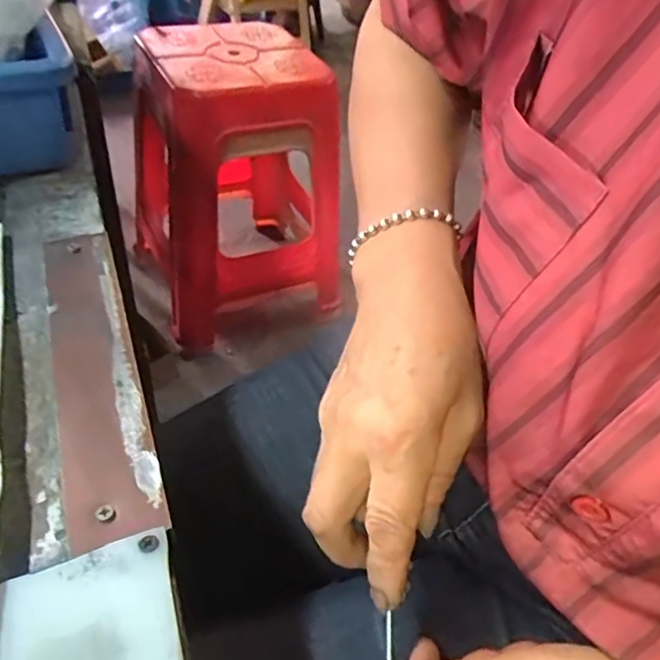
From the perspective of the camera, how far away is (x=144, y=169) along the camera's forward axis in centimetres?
122.5

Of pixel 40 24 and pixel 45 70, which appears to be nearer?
pixel 45 70

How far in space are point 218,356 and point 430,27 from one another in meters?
0.953

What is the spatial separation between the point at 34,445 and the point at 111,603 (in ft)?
0.288

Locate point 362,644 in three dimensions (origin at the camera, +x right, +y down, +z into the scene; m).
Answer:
(0.017, 0.160, 0.295)

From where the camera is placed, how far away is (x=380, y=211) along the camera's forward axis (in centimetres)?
35.5

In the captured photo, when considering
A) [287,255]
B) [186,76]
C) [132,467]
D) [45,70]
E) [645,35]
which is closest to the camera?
[645,35]

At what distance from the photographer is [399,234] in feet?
0.950

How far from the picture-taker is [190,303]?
3.572 feet

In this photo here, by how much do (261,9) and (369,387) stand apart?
8.258 feet

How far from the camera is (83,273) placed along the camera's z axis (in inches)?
13.01

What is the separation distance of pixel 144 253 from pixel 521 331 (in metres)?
1.273

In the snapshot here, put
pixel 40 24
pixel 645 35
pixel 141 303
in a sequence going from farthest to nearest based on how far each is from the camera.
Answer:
pixel 141 303 > pixel 40 24 > pixel 645 35

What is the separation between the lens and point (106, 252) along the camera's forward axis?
1.148 feet

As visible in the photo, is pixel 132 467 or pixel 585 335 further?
pixel 132 467

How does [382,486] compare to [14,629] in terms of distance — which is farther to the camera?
[382,486]

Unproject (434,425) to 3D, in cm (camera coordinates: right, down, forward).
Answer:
(4.2, 3.9, 23.7)

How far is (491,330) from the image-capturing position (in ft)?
0.788

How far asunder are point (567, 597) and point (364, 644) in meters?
0.109

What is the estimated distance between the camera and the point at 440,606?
335mm

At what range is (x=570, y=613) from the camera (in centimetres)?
23.8

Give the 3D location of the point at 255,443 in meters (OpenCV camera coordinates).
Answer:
(-0.049, 0.075, 0.383)

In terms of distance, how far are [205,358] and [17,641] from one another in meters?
0.995
